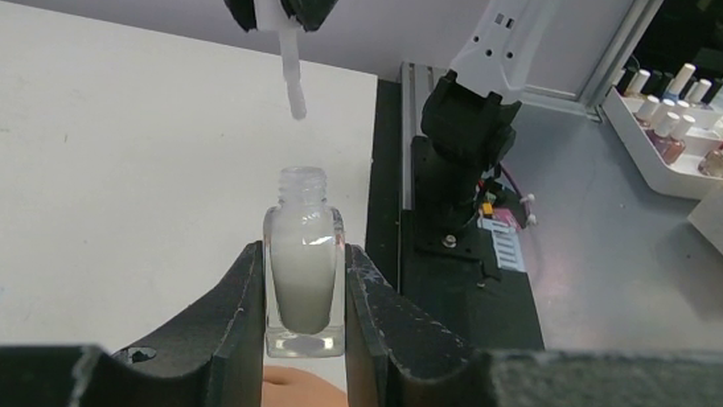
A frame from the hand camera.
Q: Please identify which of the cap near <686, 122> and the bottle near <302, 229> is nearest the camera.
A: The bottle
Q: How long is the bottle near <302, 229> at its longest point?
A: ~48 mm
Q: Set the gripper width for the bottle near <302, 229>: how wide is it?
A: ~19 mm
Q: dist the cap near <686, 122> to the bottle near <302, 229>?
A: ~748 mm
